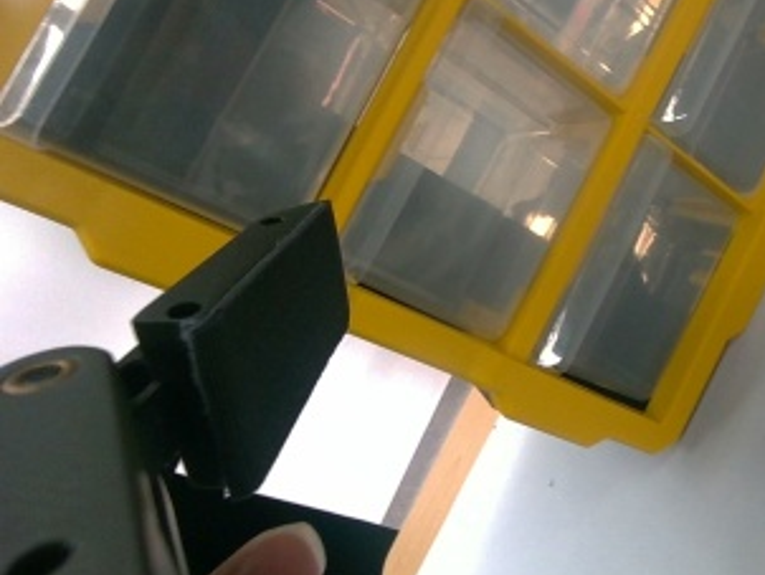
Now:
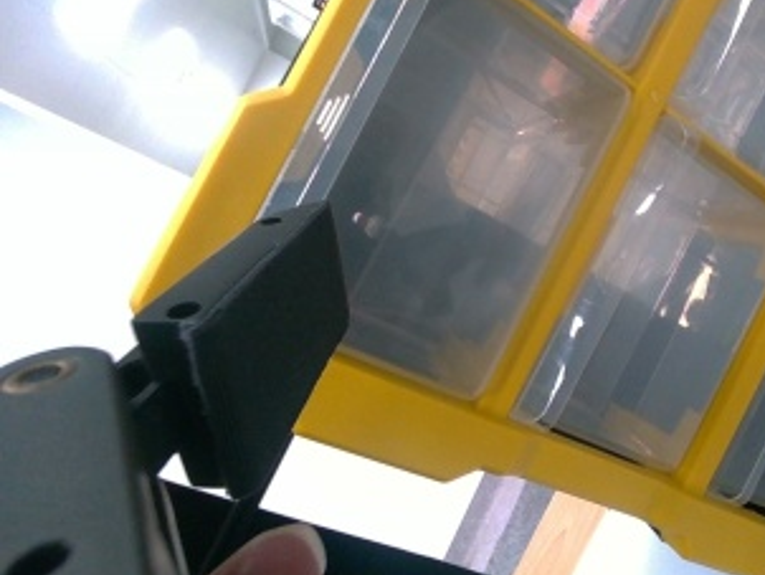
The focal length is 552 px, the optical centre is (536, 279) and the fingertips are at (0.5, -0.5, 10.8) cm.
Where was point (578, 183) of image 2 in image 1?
[383, 54]
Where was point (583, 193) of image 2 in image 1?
[390, 64]
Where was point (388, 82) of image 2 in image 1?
out of view
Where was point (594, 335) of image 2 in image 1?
[402, 204]
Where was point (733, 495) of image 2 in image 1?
[555, 363]
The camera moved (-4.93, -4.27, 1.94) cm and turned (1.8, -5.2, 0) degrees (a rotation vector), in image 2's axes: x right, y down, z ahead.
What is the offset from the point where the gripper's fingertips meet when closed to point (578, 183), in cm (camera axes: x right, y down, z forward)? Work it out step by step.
In image 1: (383, 54)
Lens distortion: small
With the camera's turn undone = (383, 54) rotated by (-1.8, 5.2, 0) degrees = (437, 78)
Disparity in x = 437 - 578 = -141 px
Pixels from centre = 437 - 536 = -99 px
Depth = (focal length * move right - pixels from centre * move ahead) / disparity = (552 * (-4.93) - (-99) * 1.94) / (-141) = (-2721.36 - (-192.06)) / (-141) = -2529.3 / (-141) = 17.9 cm
Right of the camera = (x - centre x) * depth / focal length = (578 - 536) * 17.9 / 552 = 1.4 cm
Down from the camera = (y - centre y) * depth / focal length = (183 - 279) * 17.9 / 552 = -3.1 cm
From the fingertips = (right, down, depth) - fingertips = (1.4, -3.1, 17.9) - (0.5, -0.5, 10.8) = (0.9, -2.6, 7.1) cm
Between the fingers? no
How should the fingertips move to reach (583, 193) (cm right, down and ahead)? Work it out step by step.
In image 1: (390, 64)
Lens distortion: small
With the camera's turn undone = (390, 64) rotated by (-1.8, 5.2, 0) degrees = (444, 88)
Disparity in x = 444 - 583 = -139 px
Pixels from centre = 444 - 536 = -92 px
Depth = (focal length * move right - pixels from centre * move ahead) / disparity = (552 * (-4.93) - (-92) * 1.94) / (-139) = (-2721.36 - (-178.48)) / (-139) = -2542.88 / (-139) = 18.3 cm
Right of the camera = (x - centre x) * depth / focal length = (583 - 536) * 18.3 / 552 = 1.6 cm
Down from the camera = (y - centre y) * depth / focal length = (193 - 279) * 18.3 / 552 = -2.9 cm
From the fingertips = (right, down, depth) - fingertips = (1.6, -2.9, 18.3) - (0.5, -0.5, 10.8) = (1.1, -2.4, 7.5) cm
Between the fingers? no
